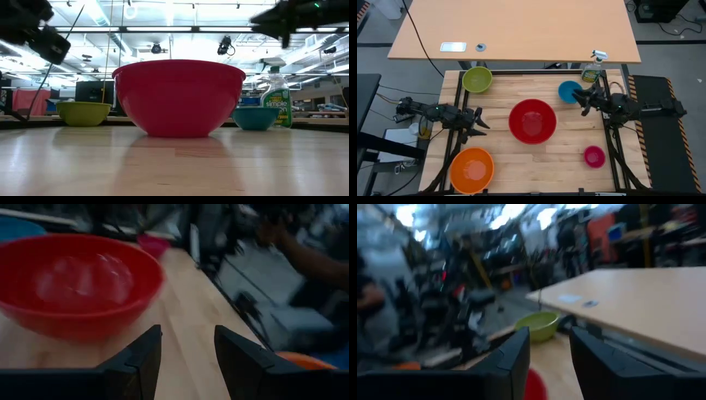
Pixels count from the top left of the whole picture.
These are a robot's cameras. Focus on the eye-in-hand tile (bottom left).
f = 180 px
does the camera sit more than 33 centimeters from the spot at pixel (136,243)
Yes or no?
yes
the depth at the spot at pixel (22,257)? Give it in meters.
0.301 meters
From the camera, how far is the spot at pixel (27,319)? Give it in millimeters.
195 millimeters
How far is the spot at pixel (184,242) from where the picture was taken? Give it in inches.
31.4 inches
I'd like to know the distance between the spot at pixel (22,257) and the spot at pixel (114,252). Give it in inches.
6.1 inches
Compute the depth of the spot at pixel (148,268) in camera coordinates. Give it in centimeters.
34.1 centimeters
